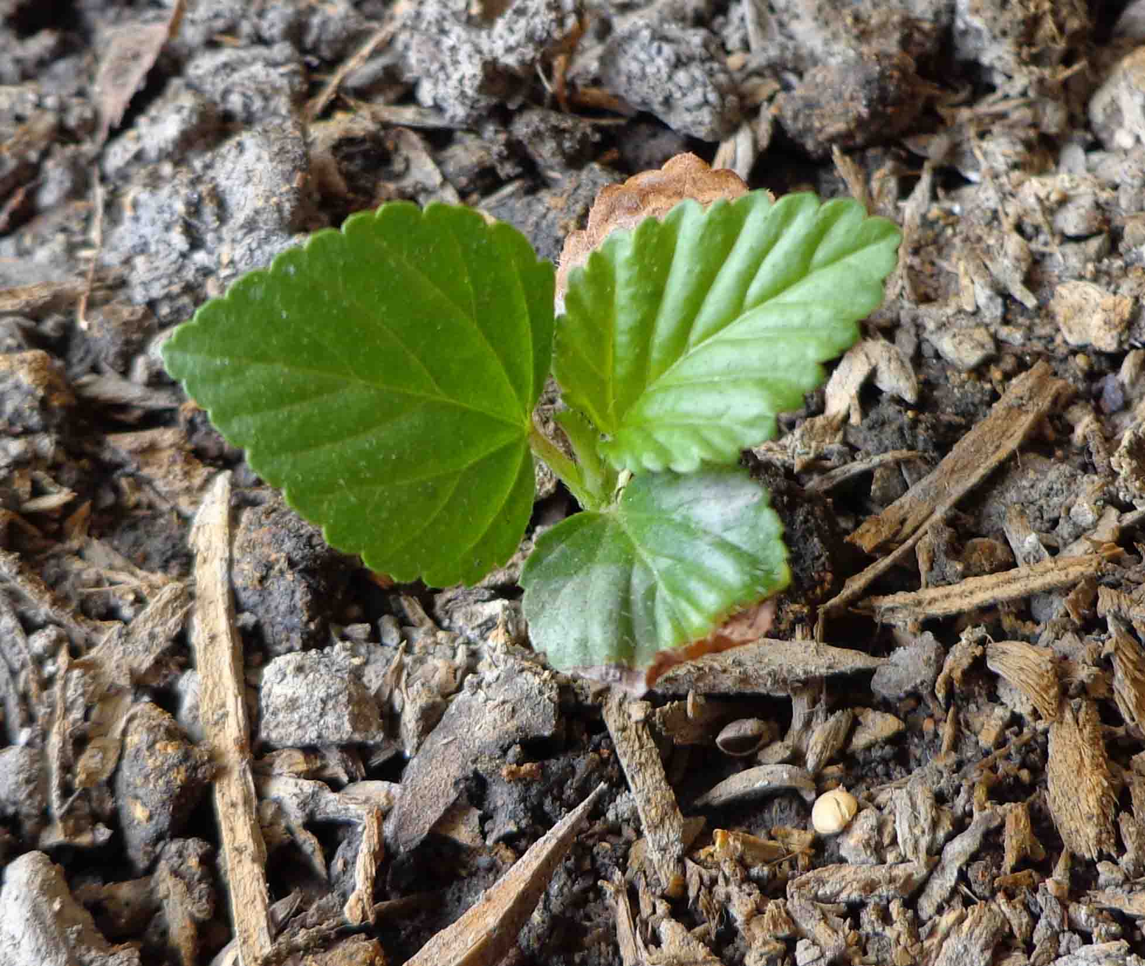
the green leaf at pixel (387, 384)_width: 2 cm
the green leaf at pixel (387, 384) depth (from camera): 11 cm
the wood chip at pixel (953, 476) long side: 3 cm
